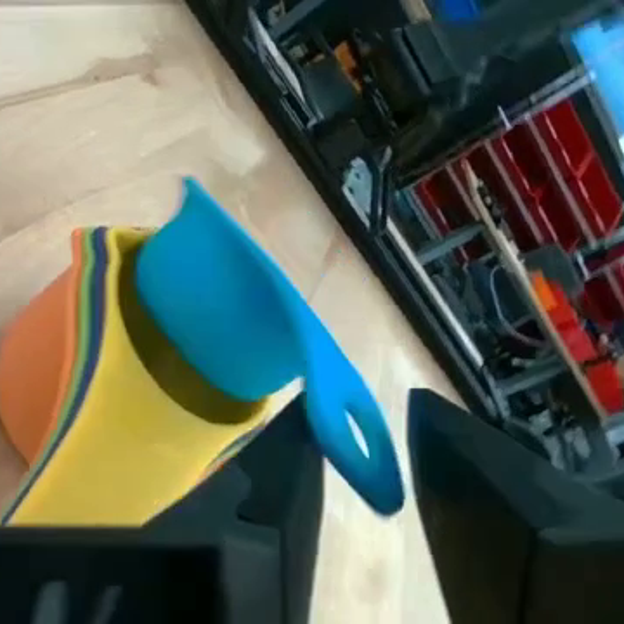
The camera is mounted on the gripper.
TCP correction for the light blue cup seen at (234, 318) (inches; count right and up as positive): -1.1, 0.3
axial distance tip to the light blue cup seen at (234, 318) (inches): 1.3
